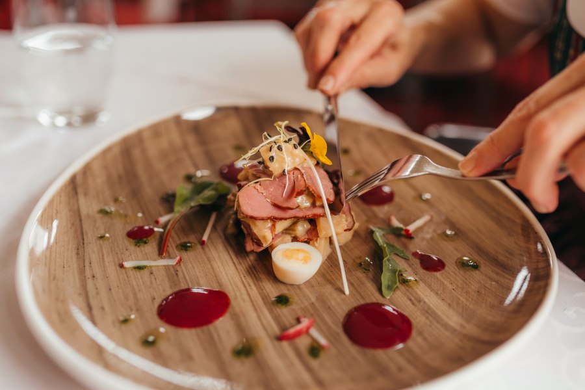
Give me the depth of the dark red sauce pool near <193, 307>.
[A] 84.4 centimetres [B] 38.2 centimetres [C] 56.7 centimetres [D] 25.7 centimetres
[B]
The silver knife near <333, 153> further away than the thin white sprout stem near <331, 225>?
[A] Yes [B] No
[A]
Compare the depth of point <305, 316> and the green leaf garnish near <194, 201>; which is closer to the camera?
[A] point <305, 316> [B] the green leaf garnish near <194, 201>
[A]
What is the distance between the camera and the stacked food portion near <289, 194>?
[A] 19.3 centimetres [B] 42.2 centimetres
[B]
Please report the distance between the lens and the fork near <418, 170>.
[A] 61.6 centimetres [B] 90.2 centimetres [C] 28.8 centimetres [D] 42.1 centimetres
[D]
Point <214, 107> is it farther from camera than point <245, 270>?
[A] Yes [B] No
[A]
